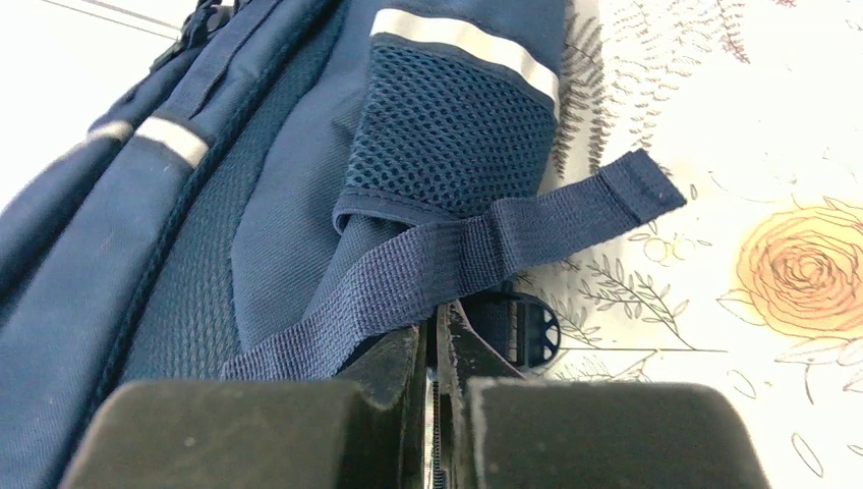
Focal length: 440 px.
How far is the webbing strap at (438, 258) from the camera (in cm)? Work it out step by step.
Actual size ≈ 2.4 cm
Endpoints: (422, 225), (457, 298)
Size in pixels = √((457 − 422)² + (298 − 225)²) = 81 px
Distance = focal length × actual size ÷ size in pixels = 440 × 2.4 ÷ 81 = 13.0 cm
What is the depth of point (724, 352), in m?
0.153
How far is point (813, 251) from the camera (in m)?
0.136
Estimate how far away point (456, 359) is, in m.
0.089
